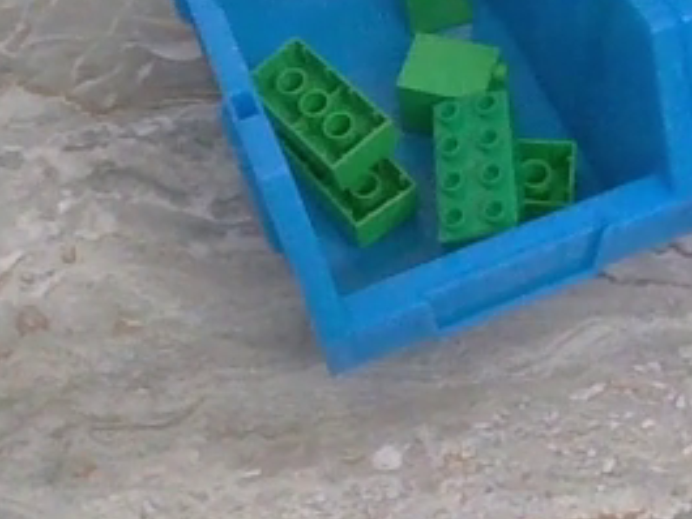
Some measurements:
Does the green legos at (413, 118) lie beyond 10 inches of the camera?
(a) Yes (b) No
a
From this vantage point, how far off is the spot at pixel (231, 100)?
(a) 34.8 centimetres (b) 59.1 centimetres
a
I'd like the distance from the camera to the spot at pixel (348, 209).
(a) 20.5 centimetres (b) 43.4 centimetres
b
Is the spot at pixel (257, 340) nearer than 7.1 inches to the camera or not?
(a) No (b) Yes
a
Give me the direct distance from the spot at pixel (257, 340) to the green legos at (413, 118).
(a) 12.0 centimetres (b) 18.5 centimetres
a
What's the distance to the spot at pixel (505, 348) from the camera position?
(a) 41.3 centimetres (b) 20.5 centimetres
a
